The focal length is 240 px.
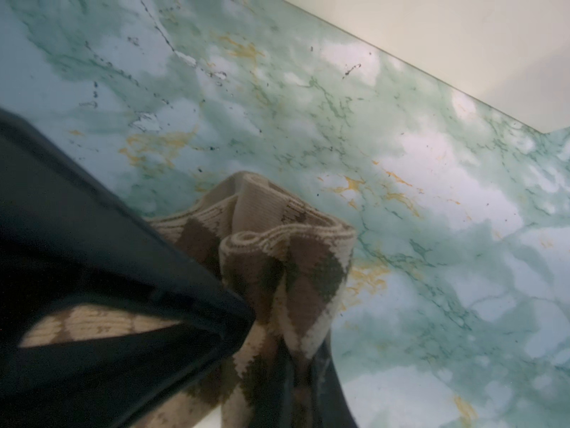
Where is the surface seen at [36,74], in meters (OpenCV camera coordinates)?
(-0.107, -0.056, 0.108)

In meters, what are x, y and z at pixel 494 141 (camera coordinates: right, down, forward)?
(0.141, -0.046, 0.153)

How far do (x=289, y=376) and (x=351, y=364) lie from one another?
0.076m

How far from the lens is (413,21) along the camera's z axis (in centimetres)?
11.6

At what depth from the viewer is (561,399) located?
0.509 feet

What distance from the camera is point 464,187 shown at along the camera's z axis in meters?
0.147

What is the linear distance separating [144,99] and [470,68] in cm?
17.6

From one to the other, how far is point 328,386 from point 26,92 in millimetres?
159

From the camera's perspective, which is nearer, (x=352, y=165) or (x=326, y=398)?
(x=326, y=398)

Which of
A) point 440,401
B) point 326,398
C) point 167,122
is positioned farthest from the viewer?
point 440,401

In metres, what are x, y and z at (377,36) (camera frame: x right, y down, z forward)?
(0.053, -0.094, 0.131)

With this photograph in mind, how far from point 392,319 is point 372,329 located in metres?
0.013

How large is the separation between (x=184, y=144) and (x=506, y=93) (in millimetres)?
191

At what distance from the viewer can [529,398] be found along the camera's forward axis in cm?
15.0

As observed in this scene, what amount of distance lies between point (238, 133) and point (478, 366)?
0.193 m

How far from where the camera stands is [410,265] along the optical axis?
13.8 centimetres

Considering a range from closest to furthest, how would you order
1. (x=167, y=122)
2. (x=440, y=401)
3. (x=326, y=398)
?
(x=326, y=398) → (x=167, y=122) → (x=440, y=401)

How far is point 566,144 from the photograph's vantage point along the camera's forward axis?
0.165 m

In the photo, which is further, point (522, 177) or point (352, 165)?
point (522, 177)

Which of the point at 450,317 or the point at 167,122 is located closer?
the point at 167,122

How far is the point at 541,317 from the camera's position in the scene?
0.154 m

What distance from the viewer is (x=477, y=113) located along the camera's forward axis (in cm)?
15.1

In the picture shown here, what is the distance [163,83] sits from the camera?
117 mm
